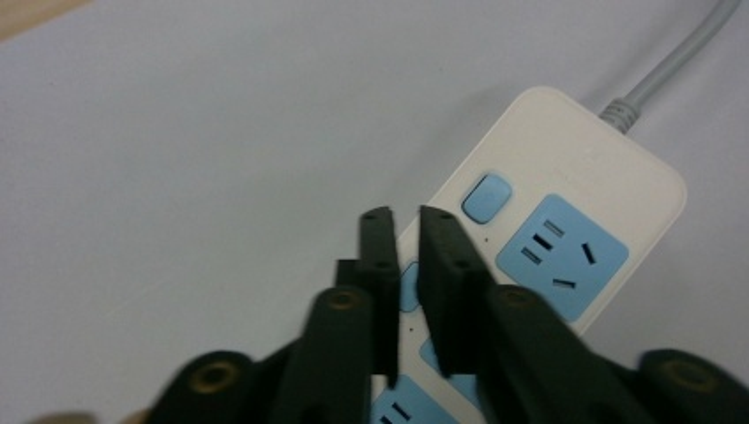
Would you mind estimating how wide the small blue switch button at (490,195) is? Reply in plain English.
roughly 0.5 in
What size is the small blue switch button at (490,195) along its longest edge? Reply in plain English.
Best guess, 0.7 in.
What's the distance from my viewpoint to the small blue switch button at (490,195)? Reply in plain English.
The depth is 5.5 in.
Report the point-to-point distance between the power strip at (562,198) and the small blue switch button at (490,195). Reply in plain English.
Around 1.0 in.
